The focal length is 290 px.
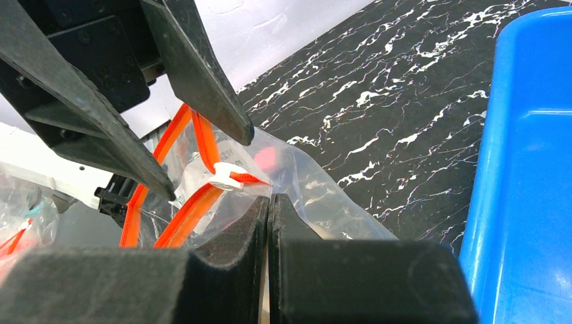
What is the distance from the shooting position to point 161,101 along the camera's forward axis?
682mm

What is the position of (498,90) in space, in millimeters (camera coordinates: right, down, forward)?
(205, -73, 280)

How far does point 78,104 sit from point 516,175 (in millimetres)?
425

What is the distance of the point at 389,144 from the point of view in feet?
1.452

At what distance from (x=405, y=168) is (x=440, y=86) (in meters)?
0.167

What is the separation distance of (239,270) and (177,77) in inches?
5.10

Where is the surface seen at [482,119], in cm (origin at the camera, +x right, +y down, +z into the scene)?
(27.6, -6.3, 40.7)

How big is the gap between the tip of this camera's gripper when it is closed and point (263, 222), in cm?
3.6

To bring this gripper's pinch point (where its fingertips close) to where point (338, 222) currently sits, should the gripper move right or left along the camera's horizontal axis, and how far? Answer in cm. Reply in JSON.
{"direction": "right", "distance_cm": 8.0}

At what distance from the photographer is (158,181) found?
12.0cm

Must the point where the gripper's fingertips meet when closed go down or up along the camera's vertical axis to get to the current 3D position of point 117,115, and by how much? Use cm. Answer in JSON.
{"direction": "up", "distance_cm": 3.7}

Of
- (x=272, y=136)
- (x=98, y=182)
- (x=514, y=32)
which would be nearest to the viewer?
(x=514, y=32)

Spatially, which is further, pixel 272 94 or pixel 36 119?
pixel 272 94

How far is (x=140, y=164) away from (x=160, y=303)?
9.9 centimetres

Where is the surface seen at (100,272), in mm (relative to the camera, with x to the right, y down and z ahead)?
(-20, 12, 31)

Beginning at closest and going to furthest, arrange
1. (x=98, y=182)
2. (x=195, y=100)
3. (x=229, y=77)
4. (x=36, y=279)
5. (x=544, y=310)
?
(x=36, y=279) < (x=195, y=100) < (x=544, y=310) < (x=98, y=182) < (x=229, y=77)

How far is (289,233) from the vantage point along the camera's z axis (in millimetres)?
90

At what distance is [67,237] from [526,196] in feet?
2.639

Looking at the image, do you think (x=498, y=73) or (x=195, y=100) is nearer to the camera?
(x=195, y=100)

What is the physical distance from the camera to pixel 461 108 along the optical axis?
431 mm

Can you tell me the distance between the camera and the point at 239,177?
0.139m

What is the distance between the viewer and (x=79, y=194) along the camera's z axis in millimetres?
392

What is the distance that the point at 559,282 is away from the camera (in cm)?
27.6

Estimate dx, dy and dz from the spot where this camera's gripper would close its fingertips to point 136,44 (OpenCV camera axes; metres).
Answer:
(-0.074, -0.083, 0.010)

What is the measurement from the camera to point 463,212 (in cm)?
34.6

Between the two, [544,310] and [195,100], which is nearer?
[195,100]

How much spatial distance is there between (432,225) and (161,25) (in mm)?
347
